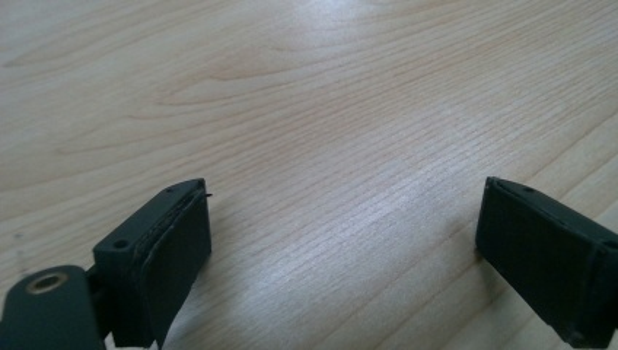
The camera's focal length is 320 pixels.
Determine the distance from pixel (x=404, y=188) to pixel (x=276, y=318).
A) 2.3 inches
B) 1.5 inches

A

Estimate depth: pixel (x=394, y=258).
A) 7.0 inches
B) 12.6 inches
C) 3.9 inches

C

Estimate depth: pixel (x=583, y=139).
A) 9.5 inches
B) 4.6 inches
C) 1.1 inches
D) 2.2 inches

B

